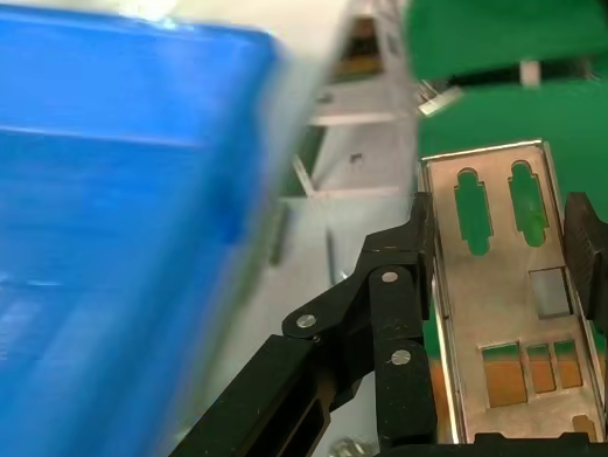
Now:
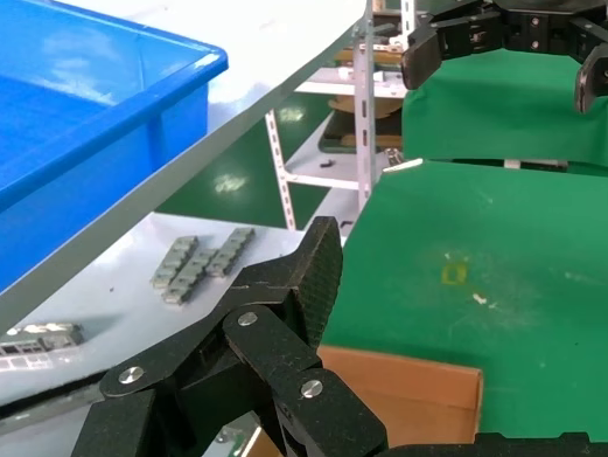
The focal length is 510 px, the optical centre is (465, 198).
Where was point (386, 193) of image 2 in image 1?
[435, 141]
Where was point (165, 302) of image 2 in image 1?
hidden
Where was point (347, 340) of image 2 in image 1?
hidden
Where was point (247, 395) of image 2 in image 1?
on the gripper
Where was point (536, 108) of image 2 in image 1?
out of view
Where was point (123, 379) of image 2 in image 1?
on the gripper
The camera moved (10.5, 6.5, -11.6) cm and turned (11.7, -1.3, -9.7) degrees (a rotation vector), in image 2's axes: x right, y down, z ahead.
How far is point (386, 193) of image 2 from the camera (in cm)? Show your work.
In image 1: (435, 141)
Lens distortion: small
Without the rotation = (435, 141) rotated by (-11.7, 1.3, 9.7) degrees = (448, 242)
Disparity in x = 448 - 386 = 62 px
Pixels from centre = 448 - 465 = -17 px
Depth = (focal length × move right - pixels from centre × move ahead) / disparity = (510 × 10.5 - (-17) × (-11.6)) / 62 = (5355 - 197.2) / 62 = 5157.8 / 62 = 83.2 cm
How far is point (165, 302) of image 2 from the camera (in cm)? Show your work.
In image 1: hidden, so can't triangulate
Estimated depth ≈ 74.3 cm
